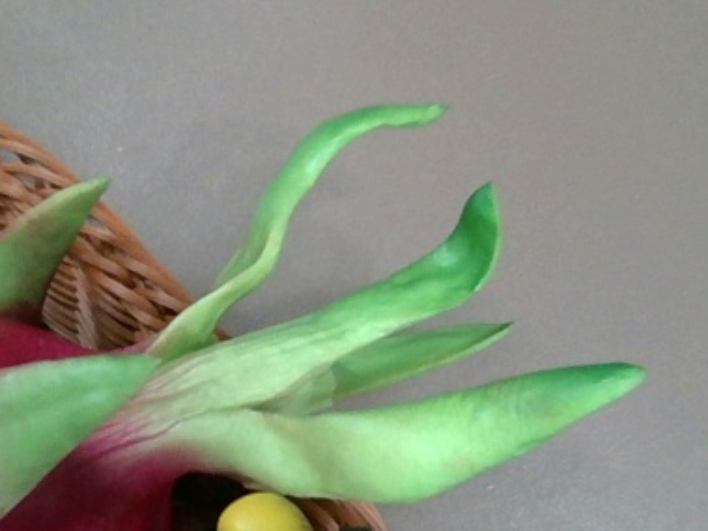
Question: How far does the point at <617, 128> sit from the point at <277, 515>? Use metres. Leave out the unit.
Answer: 0.212

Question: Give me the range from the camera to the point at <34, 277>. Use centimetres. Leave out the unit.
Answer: 18.6

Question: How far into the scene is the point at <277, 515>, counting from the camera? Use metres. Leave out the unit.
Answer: 0.136

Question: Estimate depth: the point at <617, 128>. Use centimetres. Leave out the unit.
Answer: 28.3

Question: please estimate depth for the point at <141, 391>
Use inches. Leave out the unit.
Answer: 5.8

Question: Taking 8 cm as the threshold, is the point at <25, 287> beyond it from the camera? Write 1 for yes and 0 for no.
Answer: 1

